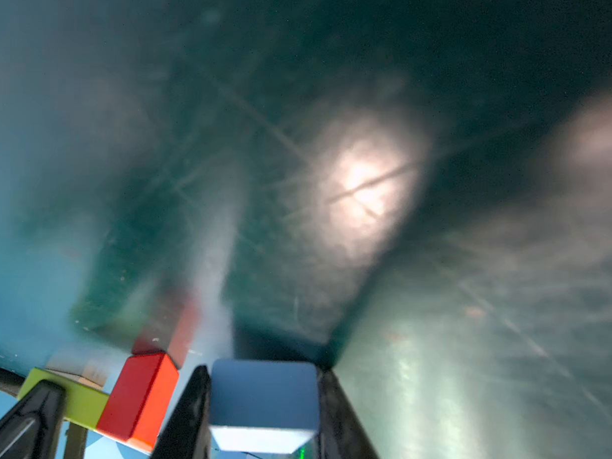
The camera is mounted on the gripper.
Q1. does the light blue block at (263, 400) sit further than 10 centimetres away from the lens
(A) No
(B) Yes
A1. (A)

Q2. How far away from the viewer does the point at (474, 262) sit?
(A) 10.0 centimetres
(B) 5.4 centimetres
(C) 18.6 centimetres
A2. (B)

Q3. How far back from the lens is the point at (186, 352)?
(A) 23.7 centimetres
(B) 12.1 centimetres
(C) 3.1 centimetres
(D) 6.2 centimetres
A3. (B)

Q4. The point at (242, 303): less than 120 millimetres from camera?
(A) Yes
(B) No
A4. (A)

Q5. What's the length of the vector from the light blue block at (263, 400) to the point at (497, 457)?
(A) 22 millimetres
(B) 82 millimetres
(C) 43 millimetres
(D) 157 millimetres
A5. (B)

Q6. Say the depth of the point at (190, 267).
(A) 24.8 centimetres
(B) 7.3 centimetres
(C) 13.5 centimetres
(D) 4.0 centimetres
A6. (B)

